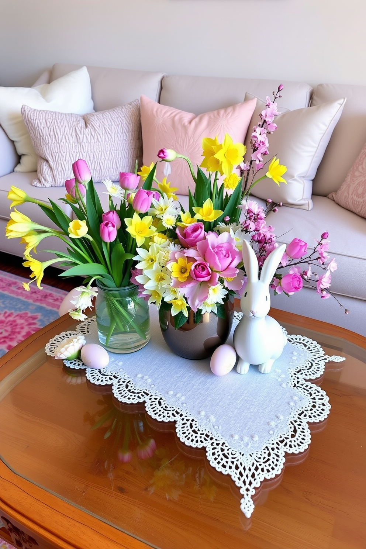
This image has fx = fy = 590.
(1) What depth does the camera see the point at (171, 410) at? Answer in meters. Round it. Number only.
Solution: 1.2
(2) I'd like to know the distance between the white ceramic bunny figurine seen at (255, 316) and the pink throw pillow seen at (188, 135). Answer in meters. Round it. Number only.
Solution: 1.1
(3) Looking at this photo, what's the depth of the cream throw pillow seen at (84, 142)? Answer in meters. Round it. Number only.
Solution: 2.2
